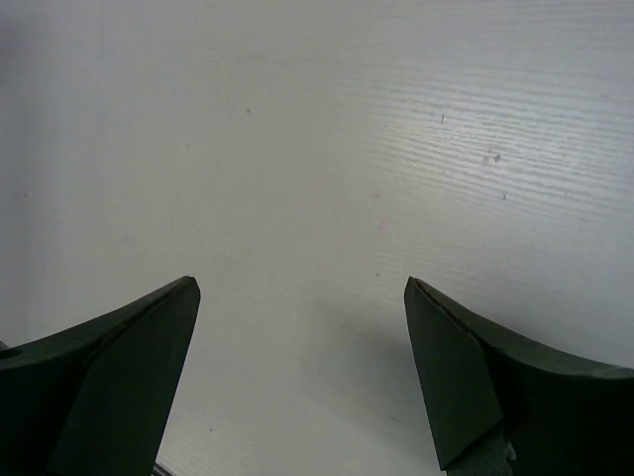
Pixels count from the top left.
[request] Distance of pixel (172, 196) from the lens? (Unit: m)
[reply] 0.351 m
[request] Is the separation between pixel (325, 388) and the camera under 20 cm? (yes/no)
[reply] no
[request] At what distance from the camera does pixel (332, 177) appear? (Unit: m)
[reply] 0.274 m
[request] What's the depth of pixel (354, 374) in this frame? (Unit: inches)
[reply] 10.7 in
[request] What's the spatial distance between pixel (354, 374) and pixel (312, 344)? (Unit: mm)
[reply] 37 mm
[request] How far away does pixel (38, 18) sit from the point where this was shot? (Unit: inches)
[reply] 17.6 in
